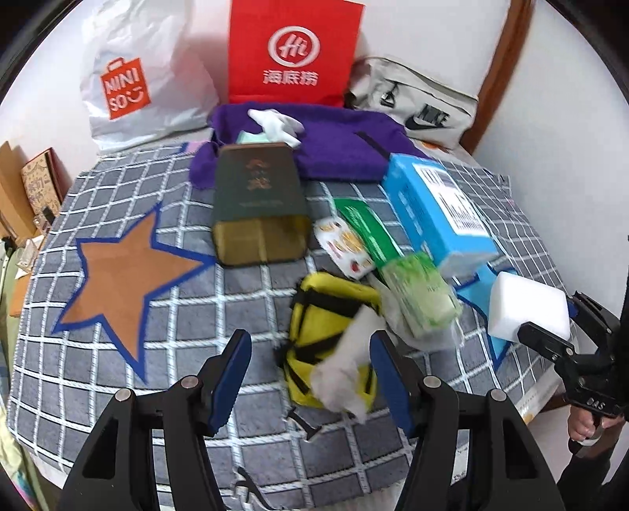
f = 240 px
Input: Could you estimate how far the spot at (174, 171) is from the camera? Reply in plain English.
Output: The camera is separated from the spot at (174, 171) by 277 millimetres.
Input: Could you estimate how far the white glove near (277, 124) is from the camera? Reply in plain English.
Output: The camera is separated from the white glove near (277, 124) by 270 millimetres.
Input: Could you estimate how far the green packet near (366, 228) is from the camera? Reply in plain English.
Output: The camera is separated from the green packet near (366, 228) by 251 millimetres.
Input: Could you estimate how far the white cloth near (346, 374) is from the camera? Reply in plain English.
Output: The camera is separated from the white cloth near (346, 374) by 141 millimetres.
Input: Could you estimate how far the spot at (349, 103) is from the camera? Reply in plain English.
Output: The camera is separated from the spot at (349, 103) by 440 millimetres.
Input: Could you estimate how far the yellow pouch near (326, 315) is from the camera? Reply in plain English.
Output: The camera is separated from the yellow pouch near (326, 315) by 184 millimetres.
